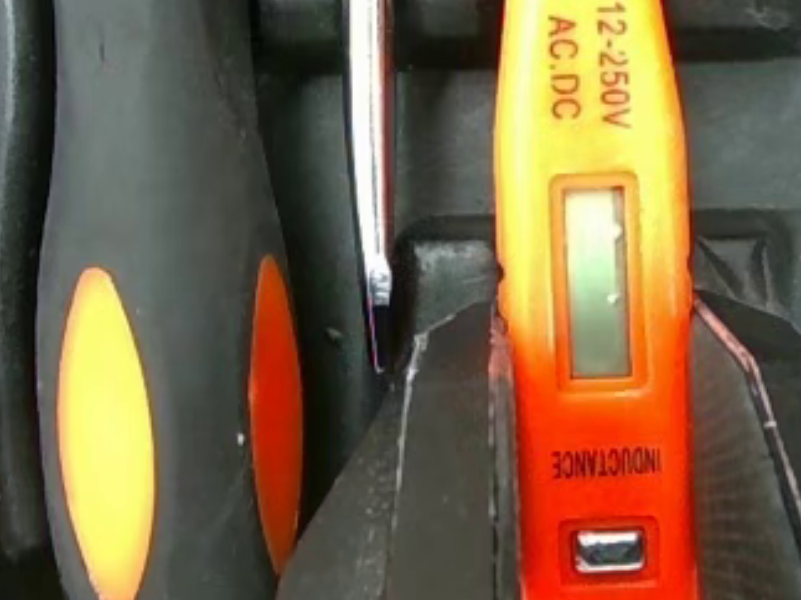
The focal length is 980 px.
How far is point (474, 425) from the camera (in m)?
0.071
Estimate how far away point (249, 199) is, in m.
0.096
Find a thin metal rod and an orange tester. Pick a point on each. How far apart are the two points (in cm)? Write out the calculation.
Thin metal rod: pixel (368, 30), depth: about 9.8 cm
Orange tester: pixel (581, 30), depth: about 8.9 cm
Gap across the image: about 2.1 cm
Depth gap = 9.8 - 8.9 = 0.9 cm
Distance = sqrt(gap across the image^2 + depth gap^2) = sqrt(2.1^2 + 0.9^2) = 2.3 cm
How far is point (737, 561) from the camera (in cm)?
7.4
